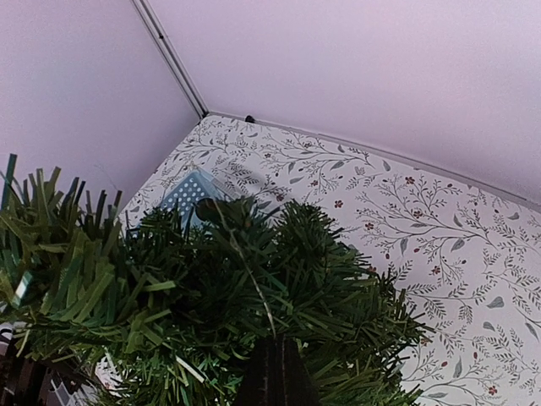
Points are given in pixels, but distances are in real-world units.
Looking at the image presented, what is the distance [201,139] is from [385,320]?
72.0 centimetres

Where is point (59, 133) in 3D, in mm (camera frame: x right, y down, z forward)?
(-513, -165, 552)

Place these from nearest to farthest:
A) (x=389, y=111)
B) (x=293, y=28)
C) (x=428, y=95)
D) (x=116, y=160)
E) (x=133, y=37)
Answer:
(x=428, y=95)
(x=293, y=28)
(x=389, y=111)
(x=133, y=37)
(x=116, y=160)

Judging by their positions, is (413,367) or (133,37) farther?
(133,37)

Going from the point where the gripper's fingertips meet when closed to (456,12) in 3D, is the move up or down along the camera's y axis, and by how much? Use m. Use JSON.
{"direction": "up", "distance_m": 0.307}

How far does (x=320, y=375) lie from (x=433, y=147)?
1.685 ft

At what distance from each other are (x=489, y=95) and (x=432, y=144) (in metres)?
0.16

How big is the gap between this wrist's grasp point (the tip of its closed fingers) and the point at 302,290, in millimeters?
32

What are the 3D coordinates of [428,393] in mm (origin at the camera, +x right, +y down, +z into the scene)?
(218, 266, 296)

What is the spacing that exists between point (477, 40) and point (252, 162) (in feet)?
1.68

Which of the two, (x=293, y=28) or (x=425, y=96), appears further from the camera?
(x=293, y=28)

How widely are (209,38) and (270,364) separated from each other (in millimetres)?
695

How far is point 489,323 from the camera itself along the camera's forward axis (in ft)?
1.04

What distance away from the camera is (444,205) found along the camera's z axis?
0.45 m

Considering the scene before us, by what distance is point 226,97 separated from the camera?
76.1cm

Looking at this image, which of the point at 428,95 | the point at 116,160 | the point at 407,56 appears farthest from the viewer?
the point at 116,160

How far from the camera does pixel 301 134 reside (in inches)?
25.97

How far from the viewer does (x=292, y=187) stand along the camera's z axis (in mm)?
575

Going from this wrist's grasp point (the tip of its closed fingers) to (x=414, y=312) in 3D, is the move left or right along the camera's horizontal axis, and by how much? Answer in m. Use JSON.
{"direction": "right", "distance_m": 0.211}

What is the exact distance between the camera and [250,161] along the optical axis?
0.66 meters

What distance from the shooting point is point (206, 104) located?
0.85m

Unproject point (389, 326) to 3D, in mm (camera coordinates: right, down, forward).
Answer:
(61, 65, 133)

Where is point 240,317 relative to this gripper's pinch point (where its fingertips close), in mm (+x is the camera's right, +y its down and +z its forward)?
(-13, -9, 9)

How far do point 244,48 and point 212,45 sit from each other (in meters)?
0.10

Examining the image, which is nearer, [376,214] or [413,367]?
[413,367]

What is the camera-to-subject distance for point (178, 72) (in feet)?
2.47

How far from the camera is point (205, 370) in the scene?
0.301ft
